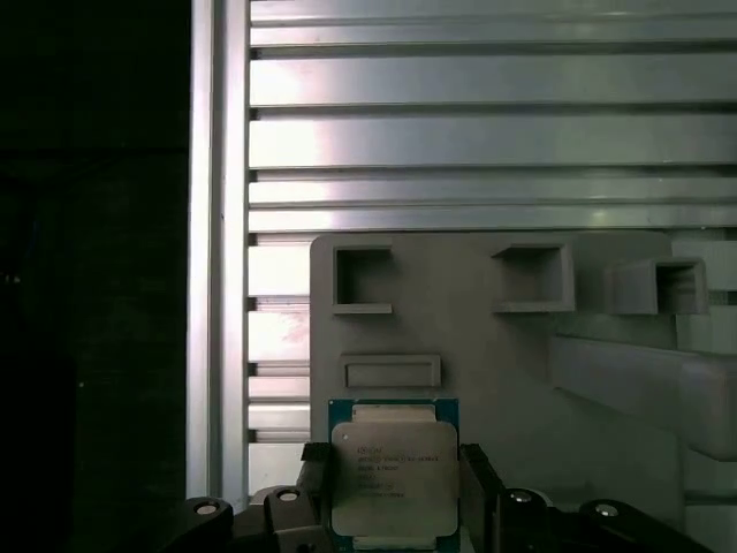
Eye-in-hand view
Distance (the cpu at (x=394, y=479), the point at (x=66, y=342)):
1209 millimeters
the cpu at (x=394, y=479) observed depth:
150 millimeters
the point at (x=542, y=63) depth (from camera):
287 millimeters
